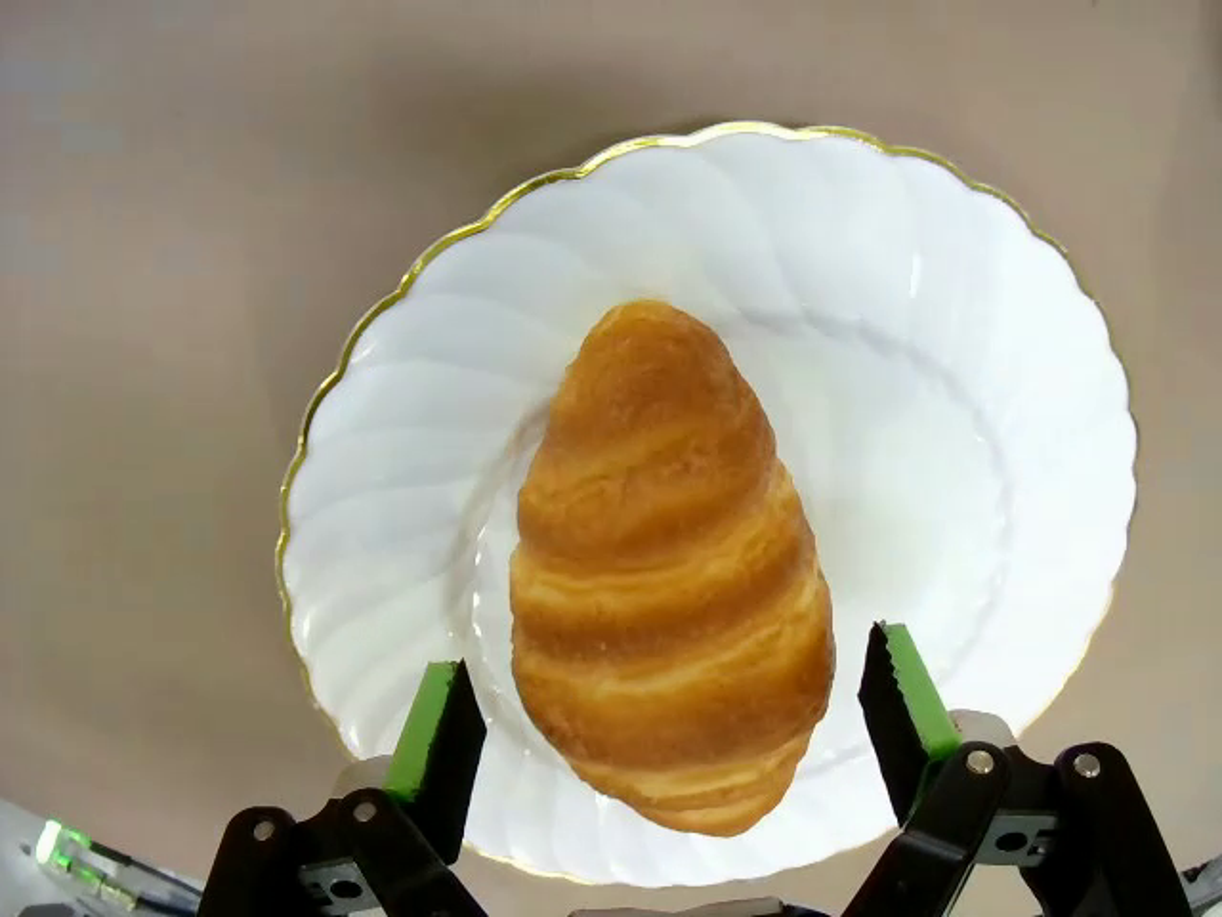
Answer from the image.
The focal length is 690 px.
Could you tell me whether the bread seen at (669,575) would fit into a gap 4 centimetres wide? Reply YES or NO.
NO

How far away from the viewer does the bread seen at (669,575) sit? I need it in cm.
~11.8 centimetres

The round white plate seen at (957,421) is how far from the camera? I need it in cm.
~14.5 centimetres

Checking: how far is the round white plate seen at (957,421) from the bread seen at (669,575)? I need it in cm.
~8.0 centimetres

